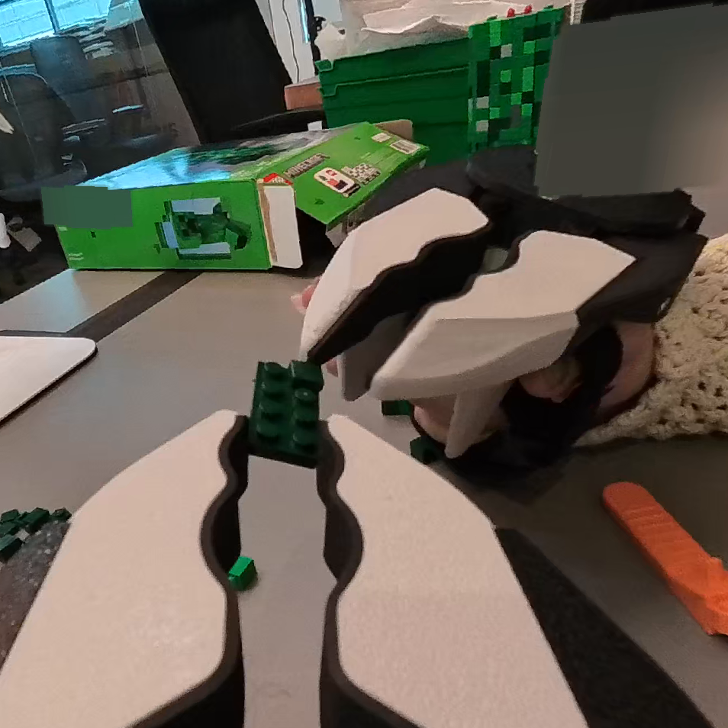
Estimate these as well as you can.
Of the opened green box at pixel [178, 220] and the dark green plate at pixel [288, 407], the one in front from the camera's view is the dark green plate.
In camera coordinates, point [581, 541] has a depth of 226 mm.
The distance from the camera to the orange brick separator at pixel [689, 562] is 205 mm.
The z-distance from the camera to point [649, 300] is 182 mm.
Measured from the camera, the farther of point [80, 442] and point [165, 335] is point [165, 335].
